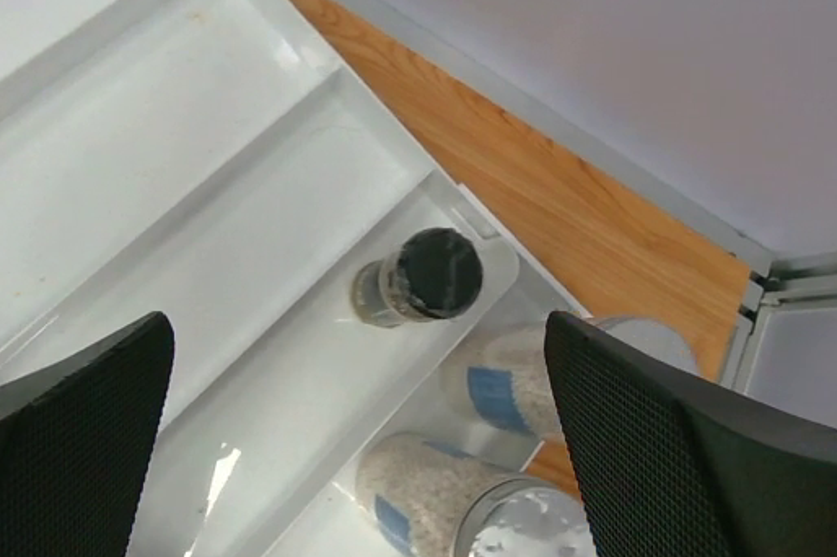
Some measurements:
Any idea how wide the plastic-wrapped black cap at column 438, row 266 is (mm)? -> ~36 millimetres
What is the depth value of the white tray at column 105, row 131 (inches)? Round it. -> ~14 inches
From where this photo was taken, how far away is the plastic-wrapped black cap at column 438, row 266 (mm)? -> ~280 millimetres
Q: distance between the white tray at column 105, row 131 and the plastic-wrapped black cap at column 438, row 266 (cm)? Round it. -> ~21 centimetres
